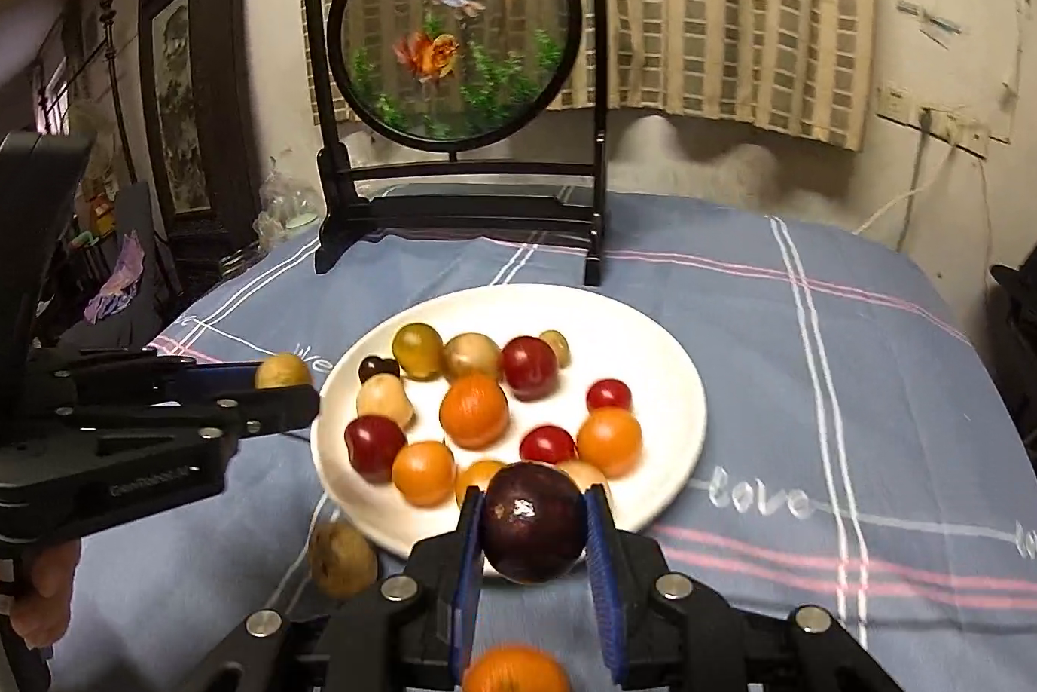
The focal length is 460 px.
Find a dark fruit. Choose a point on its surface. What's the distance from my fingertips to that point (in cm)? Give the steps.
Where the fingertips would meet: at (541, 510), depth ≈ 12.9 cm
Dark fruit: at (534, 511), depth ≈ 10.3 cm
Forward = object depth - fingertip depth = 10.3 - 12.9 = -2.6 cm
Right of the fingertips ≈ -0.2 cm
Down from the fingertips ≈ -0.7 cm
Total distance = sqrt(forward^2 + right^2 + down^2) = sqrt((-2.6)^2 + (-0.2)^2 + (-0.7)^2) = 2.7 cm
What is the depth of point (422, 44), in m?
0.400
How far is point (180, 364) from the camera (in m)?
0.153
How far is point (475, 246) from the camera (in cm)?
53.3
